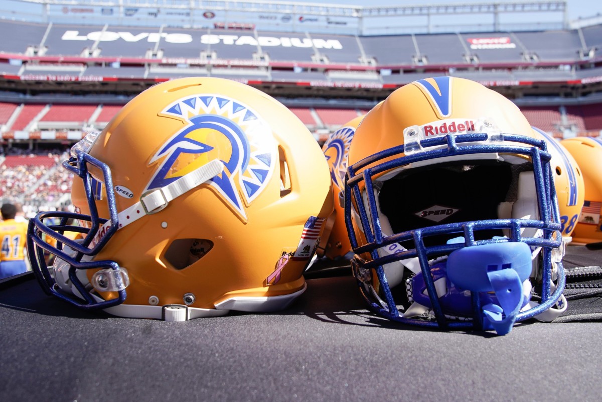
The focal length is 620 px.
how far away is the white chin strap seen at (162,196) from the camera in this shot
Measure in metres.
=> That's 0.657 m.
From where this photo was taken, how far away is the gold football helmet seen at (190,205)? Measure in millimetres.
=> Its depth is about 666 mm.
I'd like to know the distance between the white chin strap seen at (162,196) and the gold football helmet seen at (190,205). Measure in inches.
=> They're about 1.2 in apart.
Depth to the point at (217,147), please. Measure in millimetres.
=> It's about 675 mm away.
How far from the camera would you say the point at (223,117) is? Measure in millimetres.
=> It's about 691 mm away.
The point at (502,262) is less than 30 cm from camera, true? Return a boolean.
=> false
